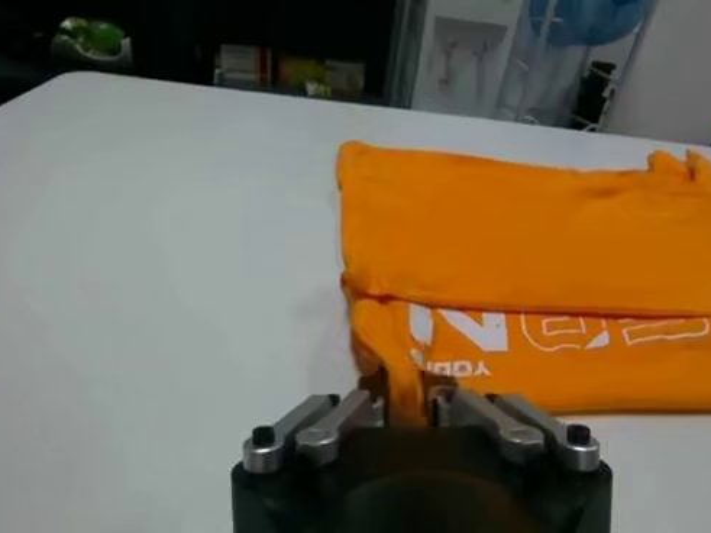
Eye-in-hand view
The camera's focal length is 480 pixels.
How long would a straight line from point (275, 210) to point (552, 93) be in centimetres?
Straight line: 198.0 cm.
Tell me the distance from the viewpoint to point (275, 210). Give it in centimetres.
Approximately 33.9 cm.
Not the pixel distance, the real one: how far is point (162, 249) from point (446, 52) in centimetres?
147.3 cm or so.
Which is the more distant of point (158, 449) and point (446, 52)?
Point (446, 52), it's more distant.
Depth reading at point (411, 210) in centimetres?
It's roughly 35.0 cm from the lens.
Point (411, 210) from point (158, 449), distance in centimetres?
~23.0 cm
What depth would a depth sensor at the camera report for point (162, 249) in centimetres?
Roughly 29.1 cm.
